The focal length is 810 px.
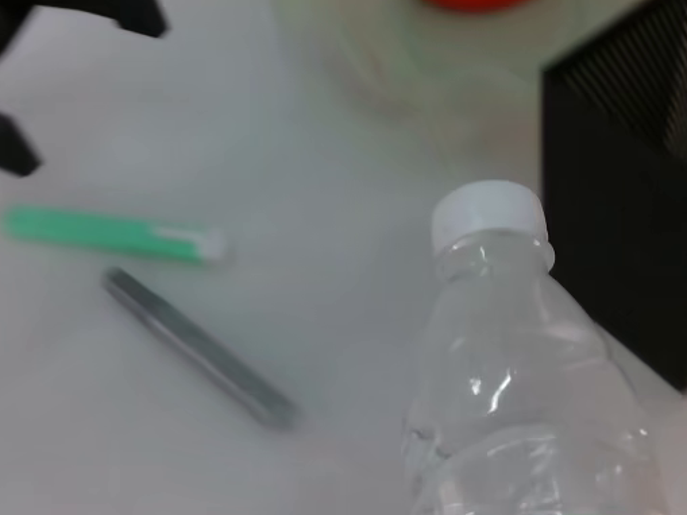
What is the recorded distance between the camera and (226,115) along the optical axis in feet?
1.381

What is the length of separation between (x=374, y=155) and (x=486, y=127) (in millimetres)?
54

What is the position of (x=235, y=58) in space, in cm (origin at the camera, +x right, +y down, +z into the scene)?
(-5.9, -10.8, 44.4)

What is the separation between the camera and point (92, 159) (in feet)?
1.382

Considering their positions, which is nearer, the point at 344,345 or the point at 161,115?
the point at 344,345

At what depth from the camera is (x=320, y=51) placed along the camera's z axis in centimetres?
43.3

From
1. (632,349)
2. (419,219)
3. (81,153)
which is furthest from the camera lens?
(81,153)

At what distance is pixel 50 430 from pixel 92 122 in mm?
175

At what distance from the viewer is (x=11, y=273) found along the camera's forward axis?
38.9 centimetres

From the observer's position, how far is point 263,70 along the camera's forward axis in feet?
1.424

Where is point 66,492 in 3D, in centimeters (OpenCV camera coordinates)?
(-10.7, 9.1, 32.1)

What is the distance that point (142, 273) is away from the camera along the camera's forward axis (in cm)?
37.4

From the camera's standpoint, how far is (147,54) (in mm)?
459

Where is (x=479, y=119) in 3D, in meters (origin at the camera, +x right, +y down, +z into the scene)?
(0.065, -0.066, 0.387)

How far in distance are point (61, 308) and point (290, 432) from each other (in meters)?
0.129

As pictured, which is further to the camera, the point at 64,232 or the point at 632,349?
the point at 64,232

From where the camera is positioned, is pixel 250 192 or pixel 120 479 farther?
pixel 250 192

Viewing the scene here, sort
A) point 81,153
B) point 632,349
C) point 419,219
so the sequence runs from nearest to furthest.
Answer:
point 632,349 < point 419,219 < point 81,153

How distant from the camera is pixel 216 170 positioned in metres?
0.398

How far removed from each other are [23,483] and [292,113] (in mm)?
209

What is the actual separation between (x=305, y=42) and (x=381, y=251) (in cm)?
14.6

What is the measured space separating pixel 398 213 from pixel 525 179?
58 millimetres

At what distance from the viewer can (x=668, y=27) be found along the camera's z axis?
0.882 feet
